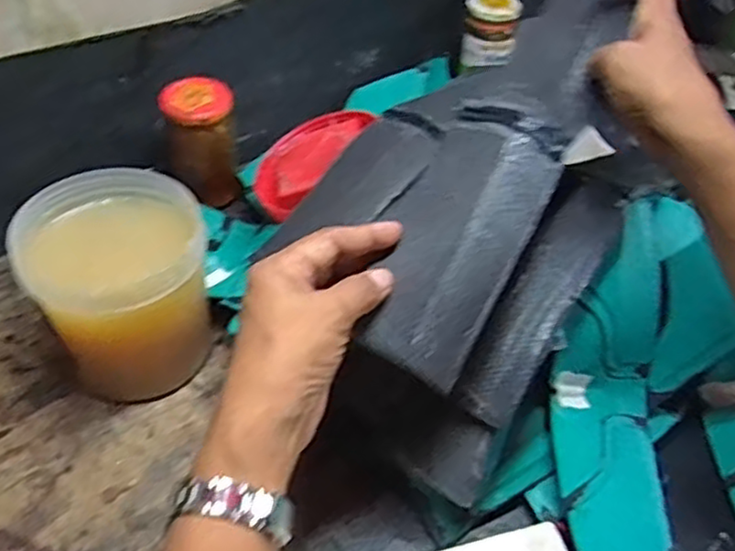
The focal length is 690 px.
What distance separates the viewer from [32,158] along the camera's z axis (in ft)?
2.093

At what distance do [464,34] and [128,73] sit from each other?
388 mm

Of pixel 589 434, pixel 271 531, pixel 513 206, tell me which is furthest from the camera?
pixel 589 434

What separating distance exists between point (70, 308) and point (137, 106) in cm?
27.3

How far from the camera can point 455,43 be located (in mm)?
817

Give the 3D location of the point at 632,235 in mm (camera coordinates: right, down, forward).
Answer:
(190, -29, 491)

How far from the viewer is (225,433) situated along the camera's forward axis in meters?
0.297

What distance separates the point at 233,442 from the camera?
0.298 metres

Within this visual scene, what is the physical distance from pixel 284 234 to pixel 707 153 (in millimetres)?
299

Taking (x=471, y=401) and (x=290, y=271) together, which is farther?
(x=471, y=401)

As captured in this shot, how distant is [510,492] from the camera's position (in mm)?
470

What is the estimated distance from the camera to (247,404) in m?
0.304

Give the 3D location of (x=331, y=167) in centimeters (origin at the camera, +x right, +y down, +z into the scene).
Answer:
(-2.9, -8.7, 55.7)

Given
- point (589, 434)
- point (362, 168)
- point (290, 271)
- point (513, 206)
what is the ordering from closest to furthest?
point (290, 271) < point (513, 206) < point (589, 434) < point (362, 168)

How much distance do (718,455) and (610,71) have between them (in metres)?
0.299

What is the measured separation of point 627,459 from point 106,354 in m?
0.374

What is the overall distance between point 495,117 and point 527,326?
13.6 centimetres

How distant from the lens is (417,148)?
53.3 cm

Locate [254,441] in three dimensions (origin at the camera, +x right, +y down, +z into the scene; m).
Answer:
(-0.049, 0.072, 0.303)

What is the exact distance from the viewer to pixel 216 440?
295mm

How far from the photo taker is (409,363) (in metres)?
0.379

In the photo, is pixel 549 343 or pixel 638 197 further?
pixel 638 197

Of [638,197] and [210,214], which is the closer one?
[638,197]
